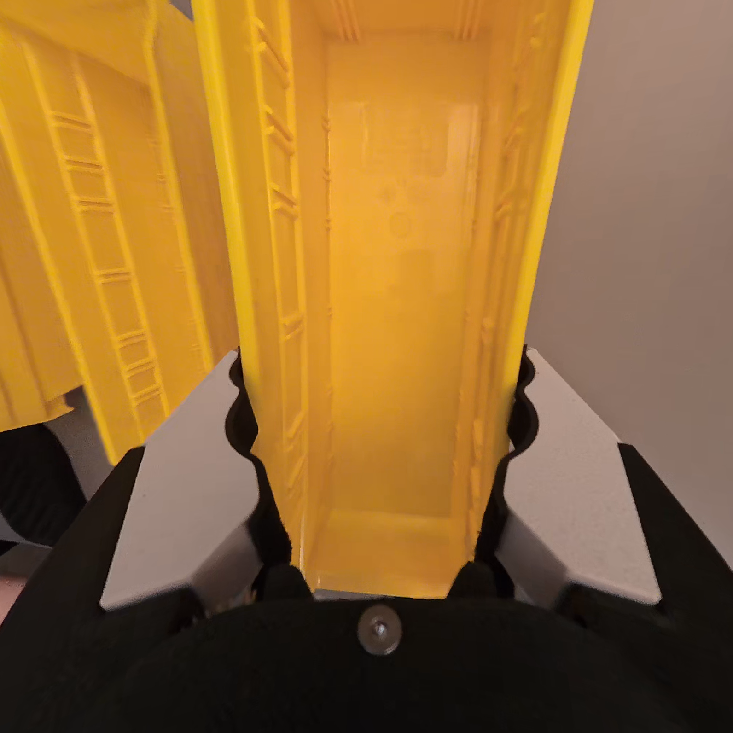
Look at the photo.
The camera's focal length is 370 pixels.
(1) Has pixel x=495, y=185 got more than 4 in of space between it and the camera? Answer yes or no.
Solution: yes
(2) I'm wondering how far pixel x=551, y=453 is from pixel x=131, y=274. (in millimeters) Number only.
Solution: 311
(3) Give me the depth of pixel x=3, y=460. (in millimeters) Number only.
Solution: 464
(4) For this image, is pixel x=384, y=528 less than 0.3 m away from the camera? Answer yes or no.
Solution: yes
